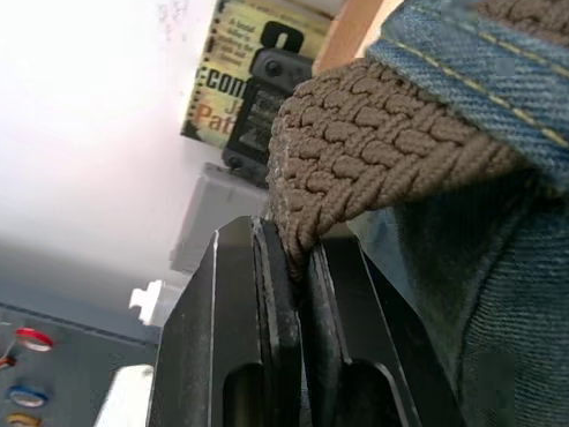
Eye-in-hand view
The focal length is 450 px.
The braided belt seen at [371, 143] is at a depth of 71 millimeters.
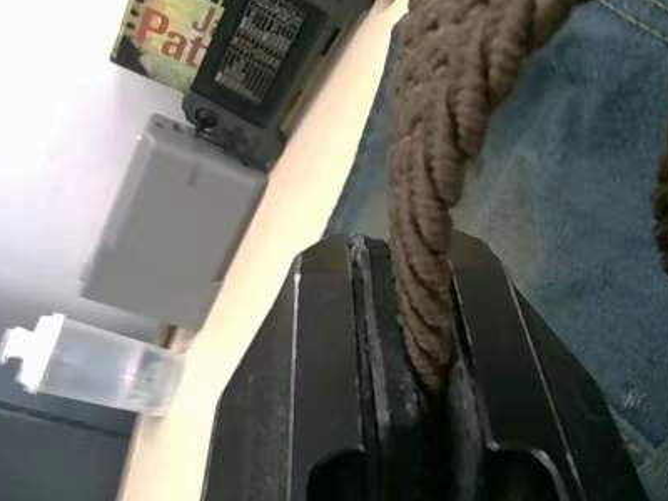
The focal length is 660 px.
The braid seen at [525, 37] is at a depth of 56 millimeters.
